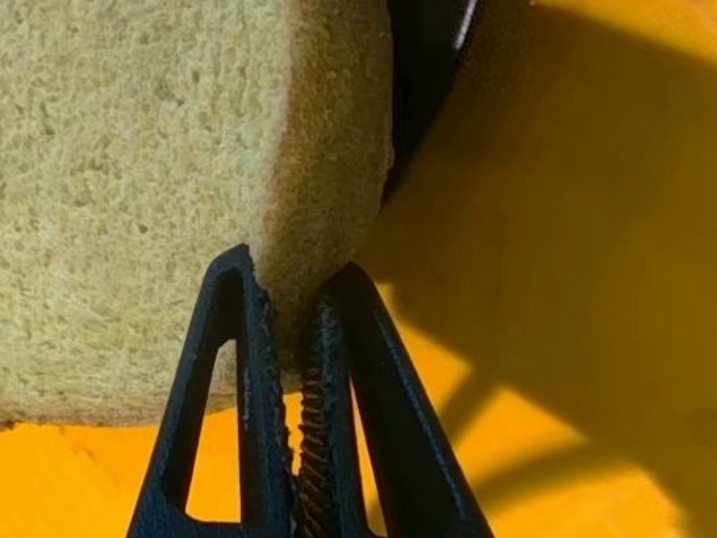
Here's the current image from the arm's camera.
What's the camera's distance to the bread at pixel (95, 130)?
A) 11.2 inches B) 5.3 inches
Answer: B)
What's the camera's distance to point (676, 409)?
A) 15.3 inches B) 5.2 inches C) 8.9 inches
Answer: B)
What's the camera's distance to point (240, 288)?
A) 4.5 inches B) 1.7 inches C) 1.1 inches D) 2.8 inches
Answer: A)
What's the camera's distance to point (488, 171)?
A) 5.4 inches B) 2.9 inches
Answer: A)
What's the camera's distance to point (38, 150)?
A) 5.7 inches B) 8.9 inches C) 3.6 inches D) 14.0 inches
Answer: A)
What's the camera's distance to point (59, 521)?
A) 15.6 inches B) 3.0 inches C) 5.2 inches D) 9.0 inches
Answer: D)
